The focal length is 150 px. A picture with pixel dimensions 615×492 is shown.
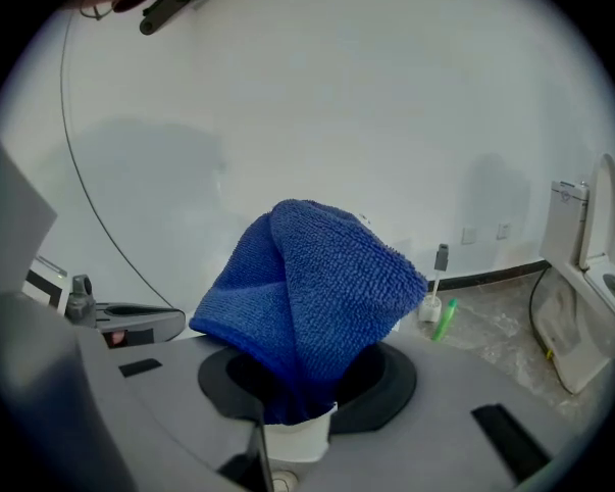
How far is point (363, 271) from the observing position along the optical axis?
7.5cm

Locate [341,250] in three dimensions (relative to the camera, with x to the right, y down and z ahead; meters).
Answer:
(0.018, 0.002, 0.080)

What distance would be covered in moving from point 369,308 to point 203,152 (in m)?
1.053

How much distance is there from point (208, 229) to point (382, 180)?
35.10 inches

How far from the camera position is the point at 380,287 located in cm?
7.1

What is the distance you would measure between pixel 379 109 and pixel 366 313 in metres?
0.775

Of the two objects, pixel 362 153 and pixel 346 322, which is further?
pixel 362 153

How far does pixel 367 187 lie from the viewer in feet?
2.128

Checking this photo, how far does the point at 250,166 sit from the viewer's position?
761 mm

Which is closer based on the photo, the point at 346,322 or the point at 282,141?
the point at 346,322

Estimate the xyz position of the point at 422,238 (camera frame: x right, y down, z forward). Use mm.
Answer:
(579, -38, 664)

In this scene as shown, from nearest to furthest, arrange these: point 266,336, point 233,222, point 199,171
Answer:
point 266,336 → point 199,171 → point 233,222

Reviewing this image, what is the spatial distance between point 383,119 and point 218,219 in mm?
956

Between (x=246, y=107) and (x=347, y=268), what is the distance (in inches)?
38.12

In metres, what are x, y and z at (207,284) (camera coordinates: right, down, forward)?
(-0.501, 0.192, 0.686)

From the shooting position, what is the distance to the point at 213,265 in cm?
73.6

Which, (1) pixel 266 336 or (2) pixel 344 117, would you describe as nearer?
(1) pixel 266 336

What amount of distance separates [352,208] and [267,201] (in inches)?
18.01

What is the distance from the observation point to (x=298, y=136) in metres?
0.629

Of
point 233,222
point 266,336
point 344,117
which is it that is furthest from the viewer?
point 233,222

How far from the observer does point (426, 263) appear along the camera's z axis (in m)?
0.711

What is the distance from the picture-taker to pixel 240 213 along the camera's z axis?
91.9 centimetres

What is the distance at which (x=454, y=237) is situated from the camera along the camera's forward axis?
23.72 inches
